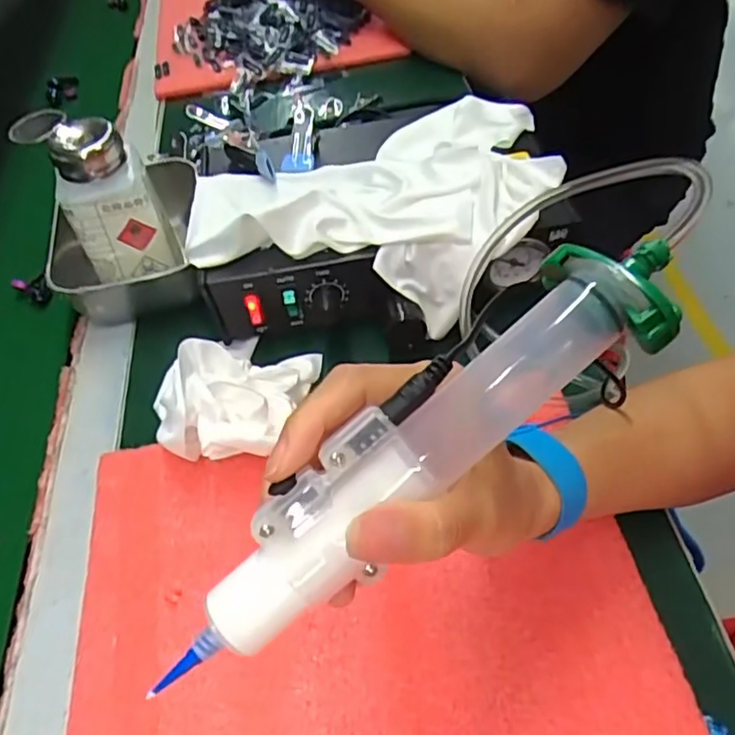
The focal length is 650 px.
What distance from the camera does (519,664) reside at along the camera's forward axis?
28.4 cm

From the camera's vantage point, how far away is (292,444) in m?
0.195

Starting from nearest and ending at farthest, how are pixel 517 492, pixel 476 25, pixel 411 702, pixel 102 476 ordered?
pixel 517 492
pixel 411 702
pixel 102 476
pixel 476 25

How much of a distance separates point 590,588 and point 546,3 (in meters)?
0.507

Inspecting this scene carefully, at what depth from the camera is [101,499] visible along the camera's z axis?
1.169 feet

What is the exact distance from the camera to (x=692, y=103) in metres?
0.804

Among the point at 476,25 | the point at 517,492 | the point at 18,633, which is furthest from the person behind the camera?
the point at 476,25

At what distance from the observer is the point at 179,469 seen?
14.41 inches

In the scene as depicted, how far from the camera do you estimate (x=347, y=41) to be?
0.639 m

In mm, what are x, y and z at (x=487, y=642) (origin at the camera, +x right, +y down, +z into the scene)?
(55, 125, 291)

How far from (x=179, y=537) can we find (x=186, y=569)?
0.061 ft

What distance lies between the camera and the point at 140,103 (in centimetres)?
64.4

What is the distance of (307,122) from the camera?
1.497 ft

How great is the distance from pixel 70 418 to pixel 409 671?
0.261 meters

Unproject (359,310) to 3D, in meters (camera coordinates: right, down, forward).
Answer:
(-0.005, -0.036, 0.414)

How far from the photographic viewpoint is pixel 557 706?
0.272 meters

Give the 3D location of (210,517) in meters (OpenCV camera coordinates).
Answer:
(-0.083, 0.079, 0.346)

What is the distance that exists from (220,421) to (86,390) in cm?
13.3

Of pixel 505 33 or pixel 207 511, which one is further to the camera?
pixel 505 33

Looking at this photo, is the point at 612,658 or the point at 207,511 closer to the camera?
the point at 612,658

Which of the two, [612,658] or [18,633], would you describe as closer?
[612,658]

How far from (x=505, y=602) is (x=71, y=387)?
11.87 inches

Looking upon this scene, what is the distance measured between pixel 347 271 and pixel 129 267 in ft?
0.466
